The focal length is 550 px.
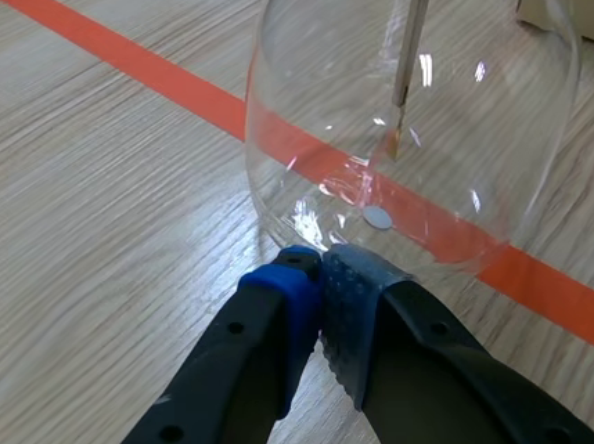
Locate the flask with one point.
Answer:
(481,72)

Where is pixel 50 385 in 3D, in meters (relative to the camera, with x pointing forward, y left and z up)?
(0.159, 0.074, -0.049)

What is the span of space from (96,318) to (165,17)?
0.186 metres

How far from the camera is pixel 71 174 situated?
0.217m

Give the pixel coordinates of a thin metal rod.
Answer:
(414,26)

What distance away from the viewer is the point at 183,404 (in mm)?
69

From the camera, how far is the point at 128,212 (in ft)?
0.669

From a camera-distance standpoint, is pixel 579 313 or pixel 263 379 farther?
pixel 579 313

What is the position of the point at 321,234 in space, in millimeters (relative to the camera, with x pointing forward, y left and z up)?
(187, -8, -4)

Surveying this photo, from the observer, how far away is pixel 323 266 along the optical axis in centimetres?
12.0

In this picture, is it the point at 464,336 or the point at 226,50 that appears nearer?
the point at 464,336

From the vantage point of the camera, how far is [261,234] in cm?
19.6

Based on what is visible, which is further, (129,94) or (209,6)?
(209,6)

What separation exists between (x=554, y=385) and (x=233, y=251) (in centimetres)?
11.0

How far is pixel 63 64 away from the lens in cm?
26.8

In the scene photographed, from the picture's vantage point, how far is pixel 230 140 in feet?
0.754

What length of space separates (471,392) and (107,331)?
130 millimetres

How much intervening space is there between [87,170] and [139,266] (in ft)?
0.184

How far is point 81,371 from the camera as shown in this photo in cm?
16.2
